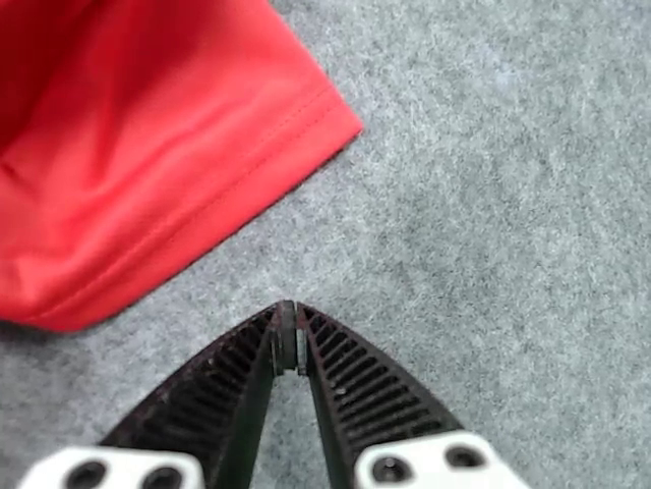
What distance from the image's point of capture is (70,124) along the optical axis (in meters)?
0.129

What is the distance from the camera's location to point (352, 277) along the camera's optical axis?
0.162 metres

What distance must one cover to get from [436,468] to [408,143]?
12.2cm

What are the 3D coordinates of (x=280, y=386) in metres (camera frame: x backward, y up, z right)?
(-0.153, -0.049, -0.011)

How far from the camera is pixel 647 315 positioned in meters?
0.207

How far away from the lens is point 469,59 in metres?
0.179

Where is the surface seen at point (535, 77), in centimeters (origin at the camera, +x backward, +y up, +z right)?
(-18.8, 6.5, 9.0)

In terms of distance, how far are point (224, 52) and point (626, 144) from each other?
17.6cm

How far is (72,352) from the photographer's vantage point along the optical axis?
13.6cm

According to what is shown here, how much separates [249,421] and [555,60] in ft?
0.608

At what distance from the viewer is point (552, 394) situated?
191mm

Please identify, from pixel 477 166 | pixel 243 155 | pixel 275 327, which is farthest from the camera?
pixel 477 166

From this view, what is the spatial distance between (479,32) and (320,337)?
0.454 feet

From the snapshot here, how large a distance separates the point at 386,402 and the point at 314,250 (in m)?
0.074

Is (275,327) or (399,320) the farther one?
(399,320)

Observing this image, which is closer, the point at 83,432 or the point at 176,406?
the point at 176,406

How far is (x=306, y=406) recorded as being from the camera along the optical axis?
0.509ft

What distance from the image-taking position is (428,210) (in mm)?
172

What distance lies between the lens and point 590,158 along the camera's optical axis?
0.197 m

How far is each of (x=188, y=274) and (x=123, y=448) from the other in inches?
2.90

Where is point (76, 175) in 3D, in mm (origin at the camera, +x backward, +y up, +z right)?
(-131, 18, -67)

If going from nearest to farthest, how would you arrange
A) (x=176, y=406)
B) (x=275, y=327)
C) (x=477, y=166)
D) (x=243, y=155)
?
(x=176, y=406), (x=275, y=327), (x=243, y=155), (x=477, y=166)

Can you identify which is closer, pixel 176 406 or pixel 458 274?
pixel 176 406
